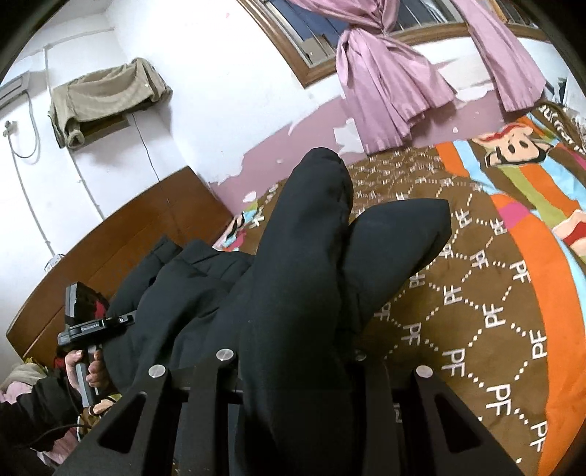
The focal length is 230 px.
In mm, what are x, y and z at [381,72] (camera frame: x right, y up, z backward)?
(352, 704, -596)

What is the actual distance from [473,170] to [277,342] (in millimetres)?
731

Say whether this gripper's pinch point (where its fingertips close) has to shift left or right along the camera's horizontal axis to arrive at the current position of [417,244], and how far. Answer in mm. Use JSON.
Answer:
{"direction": "right", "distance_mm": 72}

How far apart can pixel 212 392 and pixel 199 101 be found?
1.429 m

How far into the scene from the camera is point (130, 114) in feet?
3.151

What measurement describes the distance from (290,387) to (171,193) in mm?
1307

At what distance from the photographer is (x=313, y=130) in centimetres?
95.2

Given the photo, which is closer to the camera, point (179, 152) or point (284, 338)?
point (284, 338)

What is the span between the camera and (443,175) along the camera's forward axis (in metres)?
0.367

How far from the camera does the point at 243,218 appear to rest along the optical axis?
1.041 m

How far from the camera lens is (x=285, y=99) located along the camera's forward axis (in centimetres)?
89.2

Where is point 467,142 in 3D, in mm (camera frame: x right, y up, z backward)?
(617, 391, -523)

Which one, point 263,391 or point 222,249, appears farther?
point 222,249

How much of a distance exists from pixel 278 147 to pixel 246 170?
0.844ft

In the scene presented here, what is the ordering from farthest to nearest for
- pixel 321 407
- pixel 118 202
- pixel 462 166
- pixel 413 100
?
pixel 118 202 → pixel 413 100 → pixel 462 166 → pixel 321 407

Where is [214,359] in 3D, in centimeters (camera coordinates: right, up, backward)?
(-3.1, -4.3, -8.2)

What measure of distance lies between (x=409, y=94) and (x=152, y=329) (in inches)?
39.97

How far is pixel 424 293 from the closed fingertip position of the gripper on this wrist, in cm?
21.7

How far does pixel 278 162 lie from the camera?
1134mm

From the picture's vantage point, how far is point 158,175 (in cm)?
110.5

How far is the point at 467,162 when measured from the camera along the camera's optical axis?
491 millimetres

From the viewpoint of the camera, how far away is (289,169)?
44.73 inches

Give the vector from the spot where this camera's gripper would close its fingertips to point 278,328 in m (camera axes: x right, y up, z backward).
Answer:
(-0.005, 0.010, 0.052)

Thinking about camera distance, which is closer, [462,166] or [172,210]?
[462,166]

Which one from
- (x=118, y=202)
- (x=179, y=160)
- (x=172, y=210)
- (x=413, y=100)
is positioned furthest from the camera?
(x=179, y=160)

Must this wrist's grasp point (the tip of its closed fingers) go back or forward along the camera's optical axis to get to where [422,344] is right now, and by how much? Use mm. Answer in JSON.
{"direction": "forward", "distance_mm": 72}

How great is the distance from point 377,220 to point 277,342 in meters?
0.088
